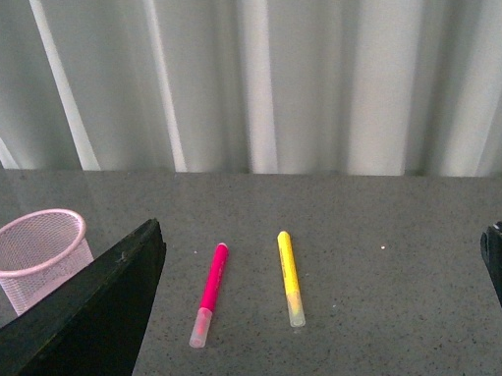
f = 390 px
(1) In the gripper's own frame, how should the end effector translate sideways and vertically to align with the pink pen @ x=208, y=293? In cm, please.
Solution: left by 9.3, then down by 28.5
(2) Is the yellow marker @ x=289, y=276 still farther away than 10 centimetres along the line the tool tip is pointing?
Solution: Yes
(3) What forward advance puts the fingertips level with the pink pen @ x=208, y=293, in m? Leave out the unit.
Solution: 0.213
